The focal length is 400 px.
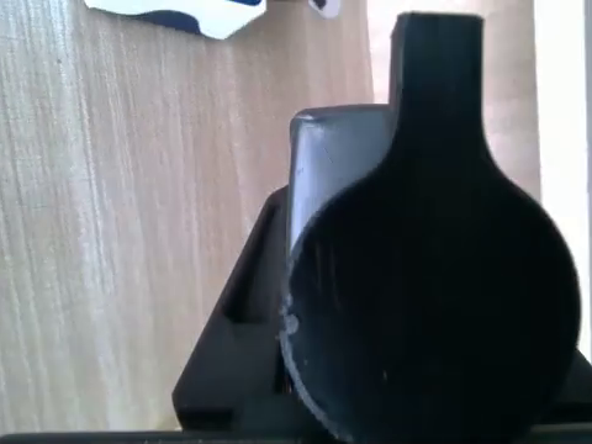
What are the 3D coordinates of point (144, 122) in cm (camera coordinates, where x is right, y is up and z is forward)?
(-11.7, 7.8, 32.3)

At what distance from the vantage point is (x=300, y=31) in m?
0.430

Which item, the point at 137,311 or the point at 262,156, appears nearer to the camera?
the point at 137,311

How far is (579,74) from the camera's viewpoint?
215mm

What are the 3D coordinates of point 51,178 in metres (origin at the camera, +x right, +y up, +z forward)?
(-0.164, 0.030, 0.282)

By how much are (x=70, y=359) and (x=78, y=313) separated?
0.032 meters

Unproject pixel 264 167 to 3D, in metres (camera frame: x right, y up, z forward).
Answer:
(-0.030, 0.054, 0.403)

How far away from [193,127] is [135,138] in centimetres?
5.1

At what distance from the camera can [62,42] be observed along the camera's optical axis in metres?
0.283

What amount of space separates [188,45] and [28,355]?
0.858 ft

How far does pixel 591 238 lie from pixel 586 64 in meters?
0.100

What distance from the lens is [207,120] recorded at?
359mm

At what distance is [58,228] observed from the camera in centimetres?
28.5

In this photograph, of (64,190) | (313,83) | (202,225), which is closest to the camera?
(64,190)

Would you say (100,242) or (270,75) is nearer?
(100,242)

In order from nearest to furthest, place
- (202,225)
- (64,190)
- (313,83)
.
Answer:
(64,190) < (202,225) < (313,83)

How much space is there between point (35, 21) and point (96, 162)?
0.096m

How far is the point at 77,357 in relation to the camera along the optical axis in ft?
0.970

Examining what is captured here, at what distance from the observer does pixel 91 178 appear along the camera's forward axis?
29.8cm

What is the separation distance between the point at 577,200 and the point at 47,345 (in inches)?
13.91

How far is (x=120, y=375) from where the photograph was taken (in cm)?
31.6

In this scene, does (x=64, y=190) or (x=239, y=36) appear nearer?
(x=64, y=190)

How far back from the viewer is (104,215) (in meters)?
0.305
